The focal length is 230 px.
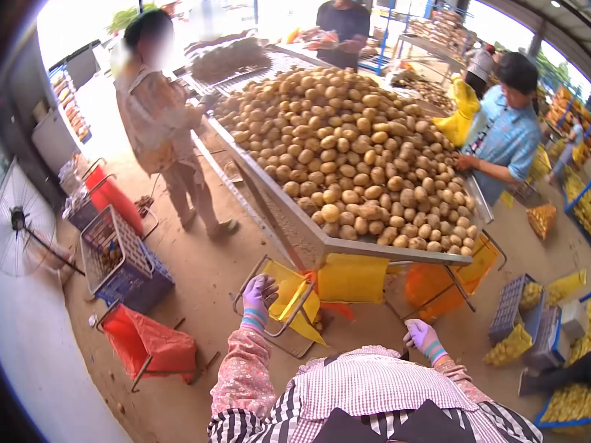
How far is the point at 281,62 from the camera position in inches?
58.77

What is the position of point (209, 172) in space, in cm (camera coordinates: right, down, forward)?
(-81.4, -45.4, 201.2)

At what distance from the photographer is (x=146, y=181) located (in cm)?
190.6

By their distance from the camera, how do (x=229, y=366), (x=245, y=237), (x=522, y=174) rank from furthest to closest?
(x=245, y=237) > (x=522, y=174) > (x=229, y=366)

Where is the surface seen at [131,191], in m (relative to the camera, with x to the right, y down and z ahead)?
(-1.647, -0.298, 1.834)

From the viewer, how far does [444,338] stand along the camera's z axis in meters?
1.203

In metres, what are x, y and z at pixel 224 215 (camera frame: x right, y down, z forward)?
(-0.536, -0.046, 1.675)

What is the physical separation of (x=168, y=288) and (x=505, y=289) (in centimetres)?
258.0

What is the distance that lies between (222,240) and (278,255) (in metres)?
0.425

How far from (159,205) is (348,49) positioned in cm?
195.7

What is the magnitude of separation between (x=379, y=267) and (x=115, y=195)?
1.615m

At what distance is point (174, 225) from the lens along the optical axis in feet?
5.392

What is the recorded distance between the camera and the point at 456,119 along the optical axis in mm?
800

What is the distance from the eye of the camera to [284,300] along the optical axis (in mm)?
757

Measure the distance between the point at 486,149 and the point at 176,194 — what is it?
5.790ft

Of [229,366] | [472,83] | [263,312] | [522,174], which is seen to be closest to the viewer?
[229,366]

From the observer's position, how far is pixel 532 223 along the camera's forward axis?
1538mm

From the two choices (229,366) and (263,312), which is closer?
(229,366)

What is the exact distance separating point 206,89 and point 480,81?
3.536m

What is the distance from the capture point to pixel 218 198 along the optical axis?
1.830 meters

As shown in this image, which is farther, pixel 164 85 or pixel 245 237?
pixel 245 237

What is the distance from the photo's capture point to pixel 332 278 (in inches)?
34.09
